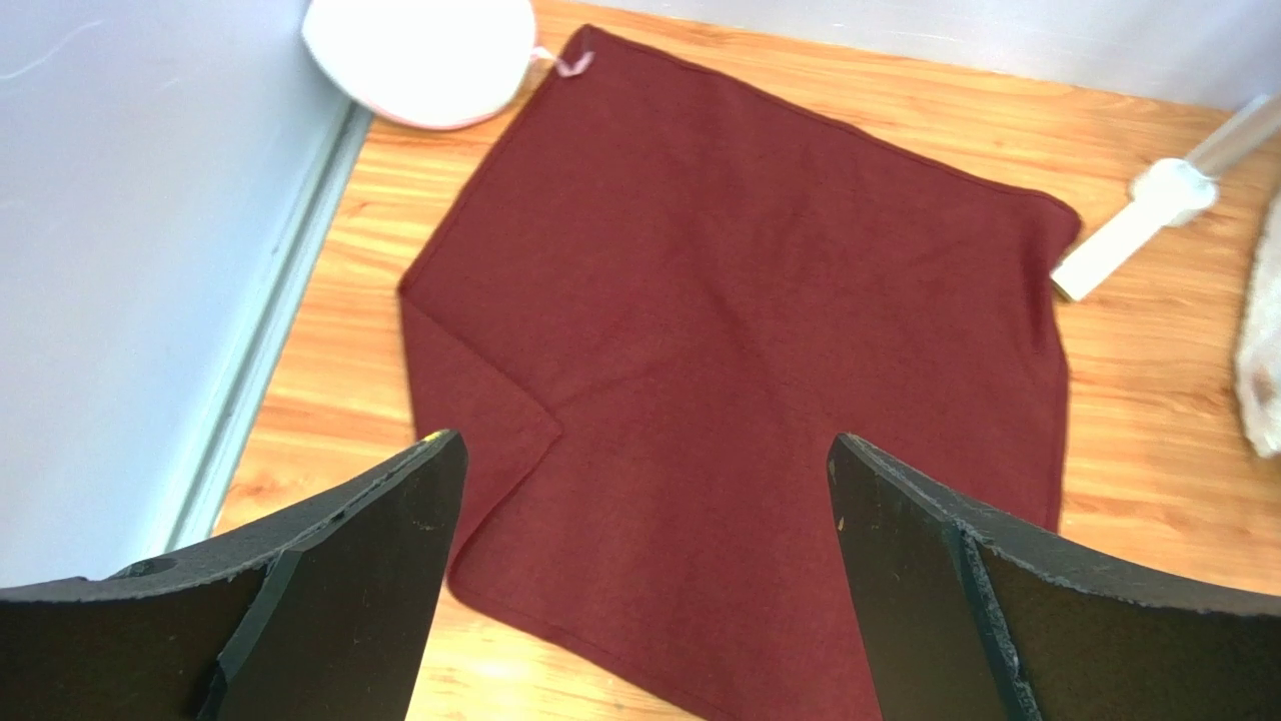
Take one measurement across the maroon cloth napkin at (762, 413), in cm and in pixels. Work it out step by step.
Physical size ~ 48.9 cm
Opposite edges: (404, 280), (1056, 523)
Apparent size = sqrt((1056 - 404)**2 + (523 - 280)**2) = 696 px
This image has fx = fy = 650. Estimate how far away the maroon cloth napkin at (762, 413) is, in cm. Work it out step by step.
Distance = focal length * physical size / apparent size = 650 * 48.9 / 696 = 45.7 cm
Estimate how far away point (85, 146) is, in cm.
33.5
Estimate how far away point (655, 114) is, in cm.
56.1
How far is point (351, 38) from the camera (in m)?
0.50
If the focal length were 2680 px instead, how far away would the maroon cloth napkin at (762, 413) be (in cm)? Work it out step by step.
Distance = focal length * physical size / apparent size = 2680 * 48.9 / 696 = 188.3 cm
